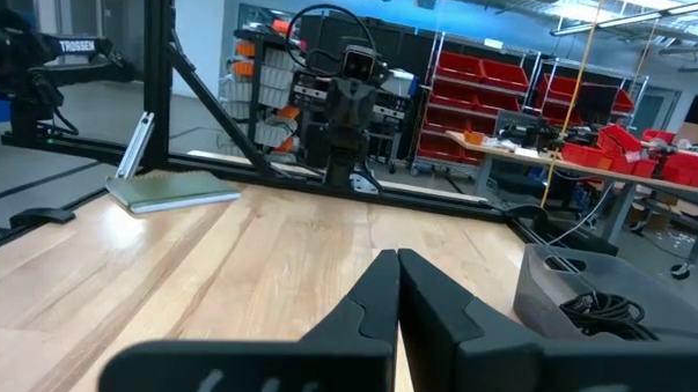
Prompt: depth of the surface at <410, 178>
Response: about 14.7 feet

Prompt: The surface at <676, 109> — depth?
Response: about 15.9 feet

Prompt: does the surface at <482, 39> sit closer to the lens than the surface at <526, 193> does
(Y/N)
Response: N

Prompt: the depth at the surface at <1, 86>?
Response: about 2.2 feet

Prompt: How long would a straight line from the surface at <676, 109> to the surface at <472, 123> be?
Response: about 9.6 feet

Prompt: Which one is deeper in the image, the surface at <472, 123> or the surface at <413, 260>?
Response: the surface at <472, 123>

